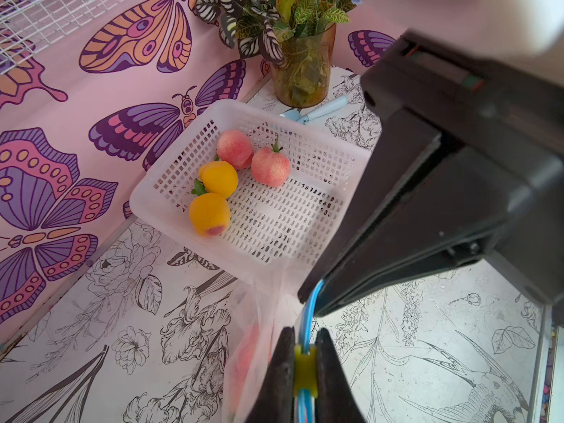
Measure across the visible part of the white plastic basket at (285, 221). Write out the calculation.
Actual span ≈ 26.6 cm
Edges: (207, 259), (286, 119)
Apparent span = √((286 − 207)² + (259 − 119)²) = 161 px
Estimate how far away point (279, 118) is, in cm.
44.4
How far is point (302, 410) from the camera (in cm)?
7.9
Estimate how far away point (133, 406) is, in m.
0.344
